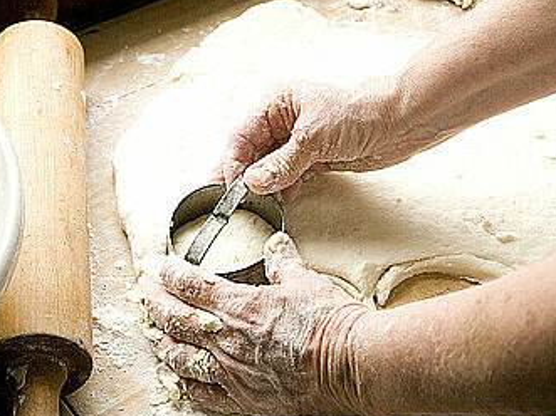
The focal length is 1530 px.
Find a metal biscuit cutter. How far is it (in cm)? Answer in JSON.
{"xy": [219, 218], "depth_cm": 103.8}
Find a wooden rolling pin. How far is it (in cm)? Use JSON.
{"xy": [47, 255], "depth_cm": 98.8}
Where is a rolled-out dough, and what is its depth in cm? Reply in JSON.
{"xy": [367, 212], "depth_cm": 109.3}
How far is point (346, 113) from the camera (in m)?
1.067
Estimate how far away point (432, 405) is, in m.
0.874
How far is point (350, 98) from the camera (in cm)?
107.2
